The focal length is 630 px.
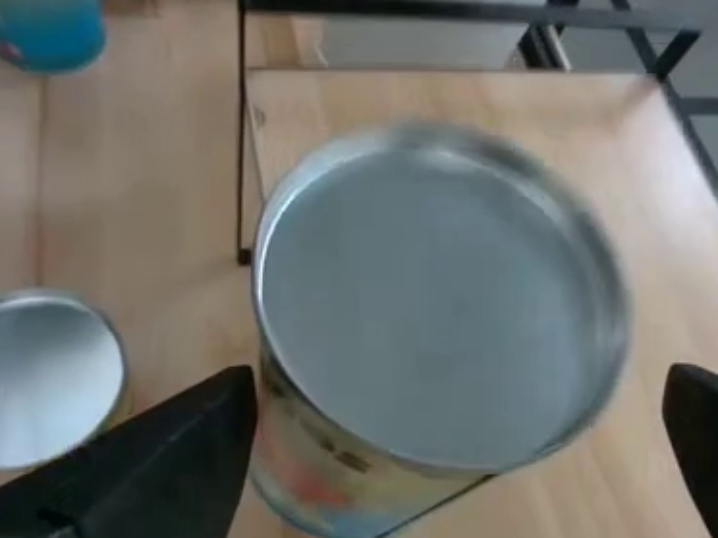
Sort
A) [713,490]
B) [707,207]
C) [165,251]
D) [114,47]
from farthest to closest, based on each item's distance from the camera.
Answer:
[114,47], [165,251], [707,207], [713,490]

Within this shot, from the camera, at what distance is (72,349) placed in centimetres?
24.1

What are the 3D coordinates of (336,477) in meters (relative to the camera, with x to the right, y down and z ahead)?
(-0.004, 0.038, 0.114)

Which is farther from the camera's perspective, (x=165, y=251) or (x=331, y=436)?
(x=165, y=251)

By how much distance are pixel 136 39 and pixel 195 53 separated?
0.039m

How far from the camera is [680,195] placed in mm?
267

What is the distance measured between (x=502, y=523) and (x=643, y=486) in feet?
0.173

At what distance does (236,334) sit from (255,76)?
153 millimetres

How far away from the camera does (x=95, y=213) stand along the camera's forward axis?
37.8 centimetres

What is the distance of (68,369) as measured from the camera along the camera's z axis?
238 millimetres

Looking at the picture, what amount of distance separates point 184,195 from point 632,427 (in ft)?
0.946

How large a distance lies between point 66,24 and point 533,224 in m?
0.374

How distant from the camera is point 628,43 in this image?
72.92 inches

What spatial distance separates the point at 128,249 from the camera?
0.370 m

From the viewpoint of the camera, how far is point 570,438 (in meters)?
0.099

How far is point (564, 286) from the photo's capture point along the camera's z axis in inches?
4.53

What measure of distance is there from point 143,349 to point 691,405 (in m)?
0.299

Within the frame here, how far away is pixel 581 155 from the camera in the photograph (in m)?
0.267

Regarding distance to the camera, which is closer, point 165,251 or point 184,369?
point 184,369

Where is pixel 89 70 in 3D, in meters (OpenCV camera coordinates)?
(-0.171, -0.127, 0.428)

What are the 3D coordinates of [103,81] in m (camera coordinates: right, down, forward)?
(-0.162, -0.119, 0.425)

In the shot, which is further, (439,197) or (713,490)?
(439,197)

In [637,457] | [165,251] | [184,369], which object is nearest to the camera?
[637,457]
